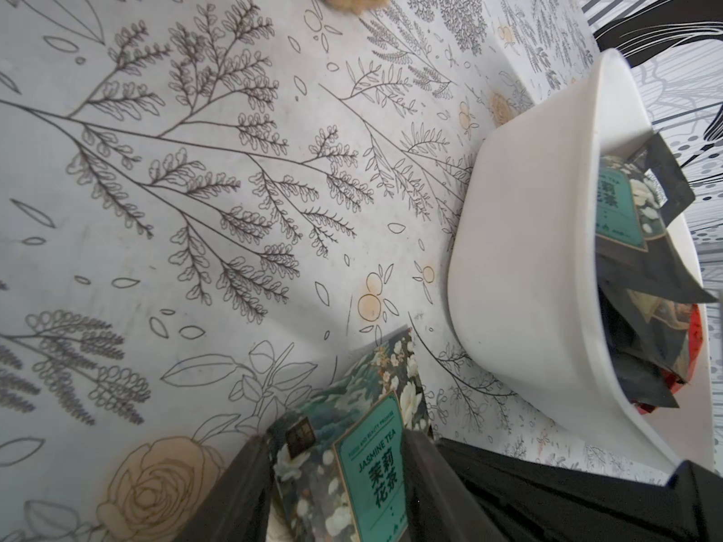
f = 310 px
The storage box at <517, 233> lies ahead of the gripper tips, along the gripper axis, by 5.6 cm.
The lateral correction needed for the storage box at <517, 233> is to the right.
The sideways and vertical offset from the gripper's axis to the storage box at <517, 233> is 7.6 cm to the right and 4.5 cm up.
